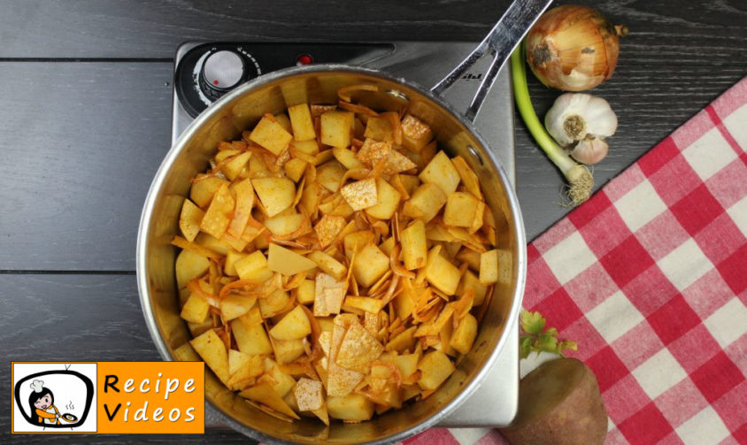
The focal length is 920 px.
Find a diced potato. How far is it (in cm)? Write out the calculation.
Position in the image: (268, 399)
Edges: (246, 388), (300, 418)
Size in pixels = √((300 − 246)² + (418 − 388)²) = 62 px
Actual size ≈ 4.1 cm
Depth = focal length × actual size / size in pixels = 920 × 4.1 / 62 = 60.8 cm
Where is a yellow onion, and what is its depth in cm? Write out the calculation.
Position in the image: (573, 48)
Edges: (527, 54), (626, 33)
Size in pixels = √((626 − 527)² + (54 − 33)²) = 101 px
Actual size ≈ 7.6 cm
Depth = focal length × actual size / size in pixels = 920 × 7.6 / 101 = 69.2 cm
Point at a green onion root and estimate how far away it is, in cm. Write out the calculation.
Position in the image: (544, 140)
Edges: (511, 55), (583, 200)
Size in pixels = √((583 − 511)² + (200 − 55)²) = 162 px
Actual size ≈ 12.7 cm
Depth = focal length × actual size / size in pixels = 920 × 12.7 / 162 = 72.1 cm
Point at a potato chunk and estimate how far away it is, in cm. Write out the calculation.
Position in the image: (213, 353)
Edges: (203, 333), (227, 381)
Size in pixels = √((227 − 203)² + (381 − 333)²) = 54 px
Actual size ≈ 3.6 cm
Depth = focal length × actual size / size in pixels = 920 × 3.6 / 54 = 61.3 cm
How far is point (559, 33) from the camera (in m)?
0.684
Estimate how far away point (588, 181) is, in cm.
71.9
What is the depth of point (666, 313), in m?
0.744
